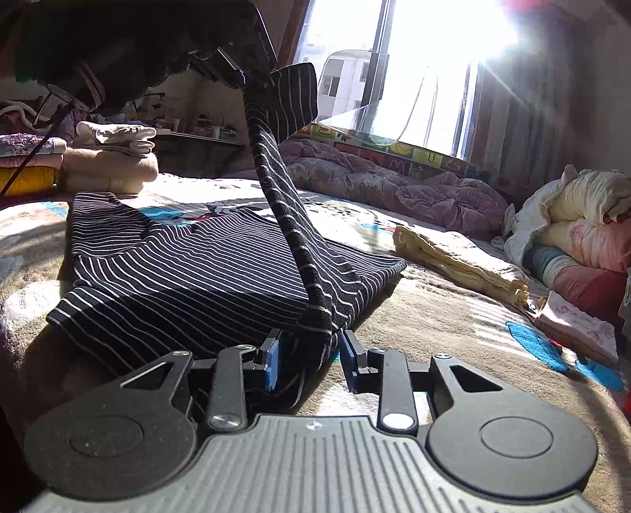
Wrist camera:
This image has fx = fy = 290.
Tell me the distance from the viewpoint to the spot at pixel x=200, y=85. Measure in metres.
2.017 m
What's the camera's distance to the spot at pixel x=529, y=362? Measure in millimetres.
231 mm
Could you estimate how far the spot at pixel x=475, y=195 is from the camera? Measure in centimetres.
134.9 cm
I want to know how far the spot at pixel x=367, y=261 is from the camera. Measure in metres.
0.438 m
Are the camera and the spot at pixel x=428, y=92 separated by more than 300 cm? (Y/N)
N
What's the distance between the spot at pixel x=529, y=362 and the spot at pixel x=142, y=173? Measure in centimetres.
75.1 cm
